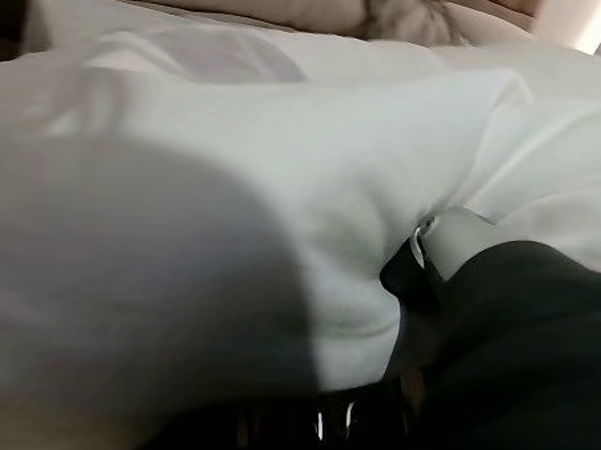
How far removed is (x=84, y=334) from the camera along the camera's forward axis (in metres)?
0.096

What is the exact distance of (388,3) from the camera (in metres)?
0.955

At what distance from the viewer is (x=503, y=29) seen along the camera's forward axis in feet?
3.961

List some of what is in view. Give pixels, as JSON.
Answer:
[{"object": "puffed duvet", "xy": [179, 196]}]

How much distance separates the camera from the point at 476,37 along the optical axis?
1117 millimetres

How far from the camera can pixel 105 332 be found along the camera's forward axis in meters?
0.096

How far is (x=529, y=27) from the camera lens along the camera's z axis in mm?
1613
